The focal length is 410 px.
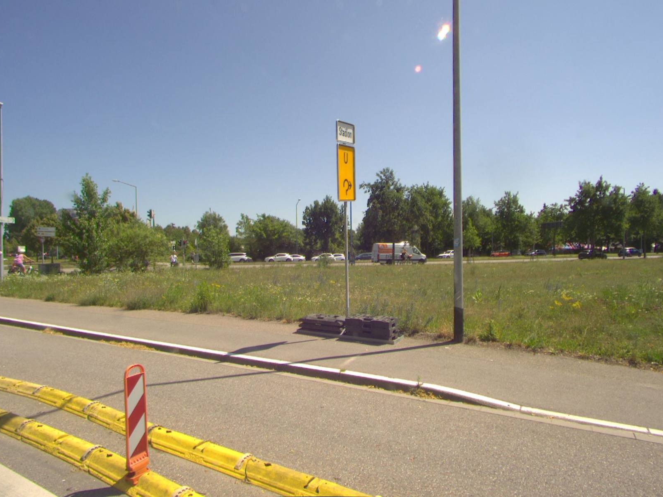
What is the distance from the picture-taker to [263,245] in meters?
74.3

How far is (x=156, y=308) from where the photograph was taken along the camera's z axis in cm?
1046

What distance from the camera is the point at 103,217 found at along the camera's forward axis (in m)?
24.9

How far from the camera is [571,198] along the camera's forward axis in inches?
2218

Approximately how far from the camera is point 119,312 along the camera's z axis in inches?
398

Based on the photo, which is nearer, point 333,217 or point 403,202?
point 403,202

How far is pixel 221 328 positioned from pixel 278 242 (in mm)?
62898

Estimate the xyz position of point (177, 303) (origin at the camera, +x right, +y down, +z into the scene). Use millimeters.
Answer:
(-4009, 1372, 10480)

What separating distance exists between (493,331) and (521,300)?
5.06m

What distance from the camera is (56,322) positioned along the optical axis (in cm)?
889

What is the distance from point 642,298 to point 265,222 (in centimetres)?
6104

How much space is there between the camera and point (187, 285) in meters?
15.1

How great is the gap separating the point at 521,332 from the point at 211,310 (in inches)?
260

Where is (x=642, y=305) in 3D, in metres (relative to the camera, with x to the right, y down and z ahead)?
(6.87, 1.21, 9.16)

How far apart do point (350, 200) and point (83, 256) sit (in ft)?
75.6

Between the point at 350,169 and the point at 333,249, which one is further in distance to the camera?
the point at 333,249

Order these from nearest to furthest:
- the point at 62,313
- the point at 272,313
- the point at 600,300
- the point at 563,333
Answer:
1. the point at 563,333
2. the point at 272,313
3. the point at 62,313
4. the point at 600,300

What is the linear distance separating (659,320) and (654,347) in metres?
1.92

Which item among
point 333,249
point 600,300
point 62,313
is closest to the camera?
point 62,313

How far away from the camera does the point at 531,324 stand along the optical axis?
6527 mm

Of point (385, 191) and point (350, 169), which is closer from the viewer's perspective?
point (350, 169)

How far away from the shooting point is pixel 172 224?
59.0 m

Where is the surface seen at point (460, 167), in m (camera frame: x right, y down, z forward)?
(2.00, -1.21, 6.42)
